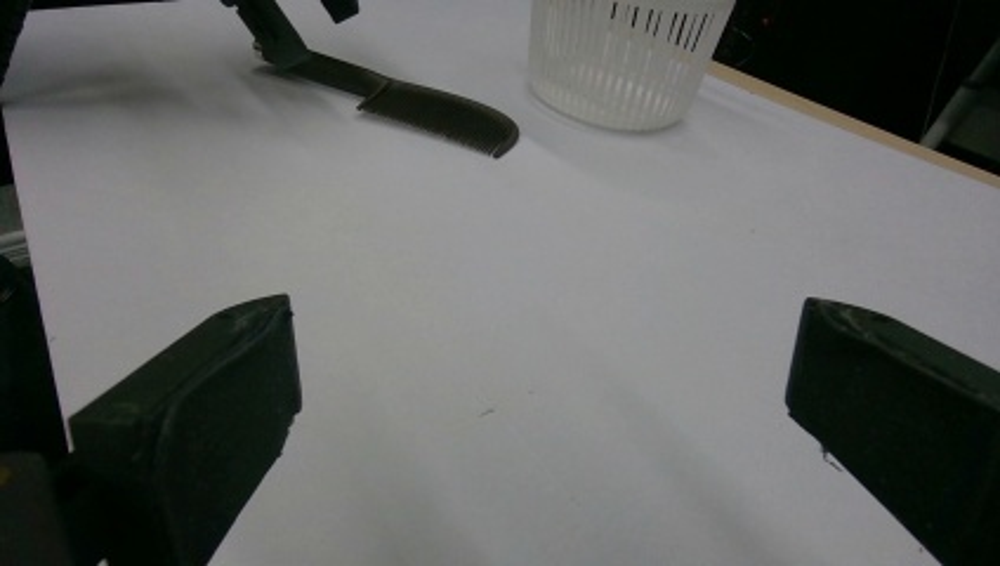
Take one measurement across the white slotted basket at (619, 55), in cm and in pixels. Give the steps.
Physical size ≈ 12.3 cm
Opposite edges: (529, 64), (706, 64)
Size in pixels = 706 - 529 = 177 px
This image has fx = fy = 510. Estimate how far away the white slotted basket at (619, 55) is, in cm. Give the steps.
Distance from the camera = focal length · physical size / size in pixels = 510 · 12.3 / 177 = 35.4 cm
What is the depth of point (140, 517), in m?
0.06
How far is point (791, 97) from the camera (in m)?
0.49
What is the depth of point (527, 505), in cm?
16.2
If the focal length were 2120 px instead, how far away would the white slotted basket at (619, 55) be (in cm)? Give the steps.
Distance from the camera = focal length · physical size / size in pixels = 2120 · 12.3 / 177 = 147.3 cm
